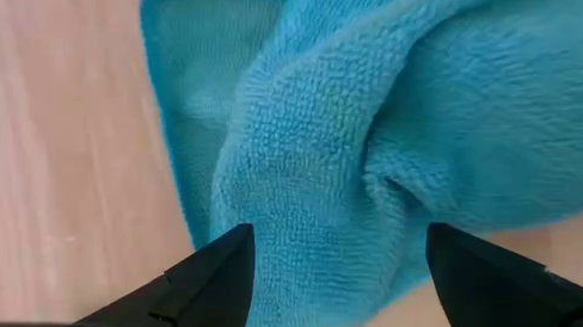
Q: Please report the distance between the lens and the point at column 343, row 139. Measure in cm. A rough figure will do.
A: ~10 centimetres
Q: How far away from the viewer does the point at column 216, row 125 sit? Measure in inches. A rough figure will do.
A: ~5 inches
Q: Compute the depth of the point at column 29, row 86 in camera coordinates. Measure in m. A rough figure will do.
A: ~0.15 metres
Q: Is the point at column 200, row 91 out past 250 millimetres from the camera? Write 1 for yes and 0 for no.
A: 0
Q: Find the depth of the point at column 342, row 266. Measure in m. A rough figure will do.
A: ~0.12 metres
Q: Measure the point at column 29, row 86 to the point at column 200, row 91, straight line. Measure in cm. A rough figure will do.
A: ~7 centimetres
